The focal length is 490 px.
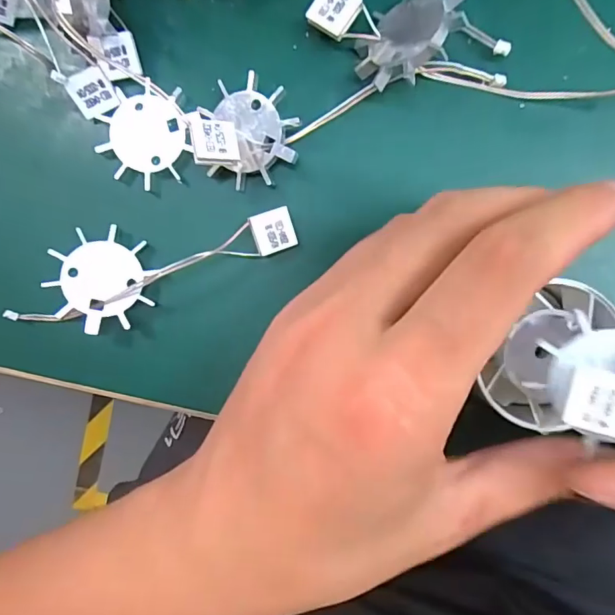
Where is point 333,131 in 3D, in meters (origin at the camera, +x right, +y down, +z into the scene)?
(0.010, -0.069, 0.193)

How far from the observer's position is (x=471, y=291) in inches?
4.46

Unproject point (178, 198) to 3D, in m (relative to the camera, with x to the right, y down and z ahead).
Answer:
(-0.051, -0.044, 0.196)

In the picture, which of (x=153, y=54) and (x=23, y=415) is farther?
(x=23, y=415)

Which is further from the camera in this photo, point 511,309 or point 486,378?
point 486,378

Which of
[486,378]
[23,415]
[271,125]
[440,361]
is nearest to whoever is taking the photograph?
[440,361]

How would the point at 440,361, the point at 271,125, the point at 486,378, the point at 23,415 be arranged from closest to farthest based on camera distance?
the point at 440,361, the point at 486,378, the point at 271,125, the point at 23,415

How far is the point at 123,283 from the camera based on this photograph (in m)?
0.188

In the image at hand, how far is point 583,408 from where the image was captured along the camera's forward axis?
125 mm

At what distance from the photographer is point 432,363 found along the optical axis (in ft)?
0.373

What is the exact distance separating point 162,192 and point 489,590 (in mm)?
298

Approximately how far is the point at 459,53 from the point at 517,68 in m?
0.023

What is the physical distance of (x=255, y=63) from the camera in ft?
0.631

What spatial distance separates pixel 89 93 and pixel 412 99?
0.124 metres

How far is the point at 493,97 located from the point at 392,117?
0.039m

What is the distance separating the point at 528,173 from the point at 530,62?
4.1 cm

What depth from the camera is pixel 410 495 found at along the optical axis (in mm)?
128

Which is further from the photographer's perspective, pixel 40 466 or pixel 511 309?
pixel 40 466

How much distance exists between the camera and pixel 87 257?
0.185 metres

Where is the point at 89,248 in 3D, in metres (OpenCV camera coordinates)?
(-0.082, -0.022, 0.185)

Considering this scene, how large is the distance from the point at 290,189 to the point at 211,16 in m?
0.073

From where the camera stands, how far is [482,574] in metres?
0.309

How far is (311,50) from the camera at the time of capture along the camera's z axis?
0.190 meters
